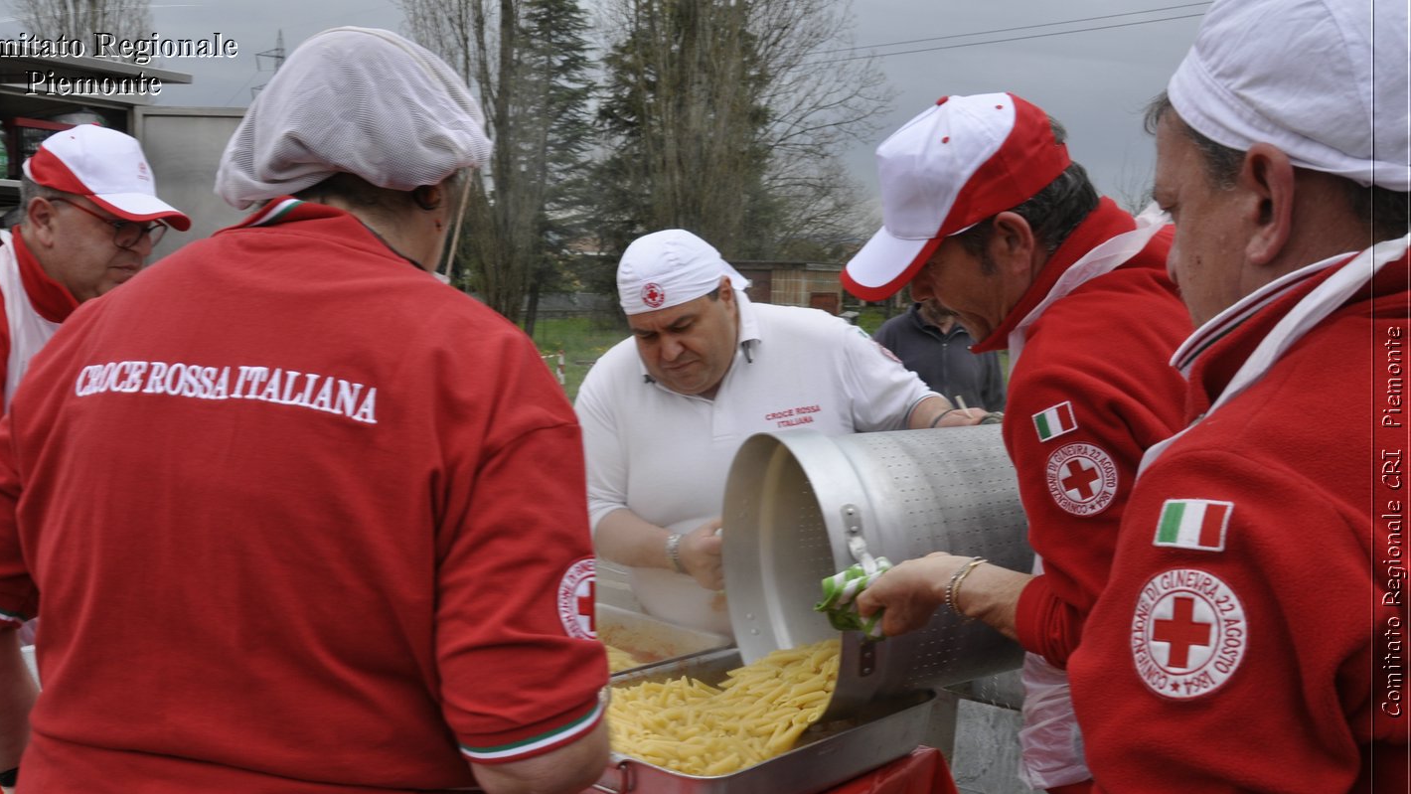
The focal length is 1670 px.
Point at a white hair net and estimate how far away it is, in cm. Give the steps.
Position in the image: (354, 118)
Edge pixels: (227, 147), (469, 95)
Apparent size = √((469 − 227)² + (147 − 95)²) = 248 px
True size ≈ 23.3 cm
Distance = focal length × true size / apparent size = 1670 × 23.3 / 248 = 156.9 cm
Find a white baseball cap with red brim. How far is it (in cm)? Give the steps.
Position in the image: (952, 182)
Edge pixels: (843, 282), (1034, 105)
Apparent size = √((1034 − 843)² + (282 − 105)²) = 260 px
True size ≈ 30.1 cm
Distance = focal length × true size / apparent size = 1670 × 30.1 / 260 = 193.3 cm
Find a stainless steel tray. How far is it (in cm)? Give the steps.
Position in the image: (756, 780)
Edge pixels: (581, 793), (925, 732)
Apparent size = √((925 − 581)² + (793 − 732)²) = 349 px
True size ≈ 42.7 cm
Distance = focal length × true size / apparent size = 1670 × 42.7 / 349 = 204.3 cm
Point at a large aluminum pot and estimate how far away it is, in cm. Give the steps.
Position in the image: (855, 519)
Edge pixels: (721, 542), (1029, 551)
Apparent size = √((1029 − 721)² + (551 − 542)²) = 308 px
True size ≈ 38.9 cm
Distance = focal length × true size / apparent size = 1670 × 38.9 / 308 = 210.9 cm
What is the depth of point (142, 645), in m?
1.512
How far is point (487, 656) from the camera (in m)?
1.482
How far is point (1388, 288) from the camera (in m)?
1.333
